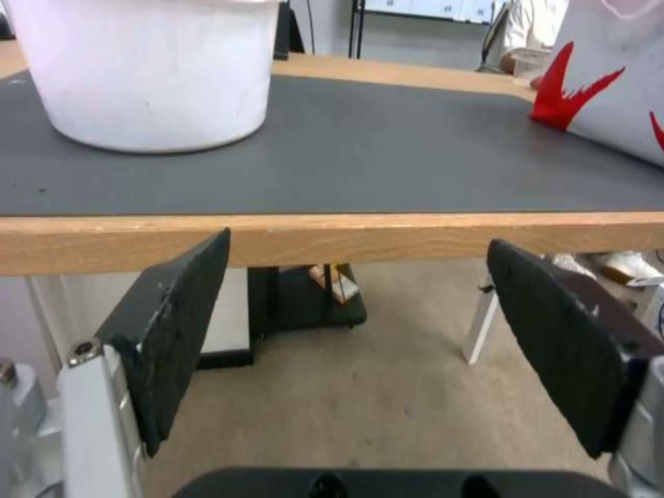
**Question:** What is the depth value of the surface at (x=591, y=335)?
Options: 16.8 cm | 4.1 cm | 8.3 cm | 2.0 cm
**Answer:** 8.3 cm

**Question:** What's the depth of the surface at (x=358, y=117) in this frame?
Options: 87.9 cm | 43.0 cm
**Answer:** 43.0 cm

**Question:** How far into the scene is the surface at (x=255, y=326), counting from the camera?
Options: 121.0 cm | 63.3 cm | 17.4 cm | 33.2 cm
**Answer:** 121.0 cm

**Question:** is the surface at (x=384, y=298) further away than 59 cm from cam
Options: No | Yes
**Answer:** Yes

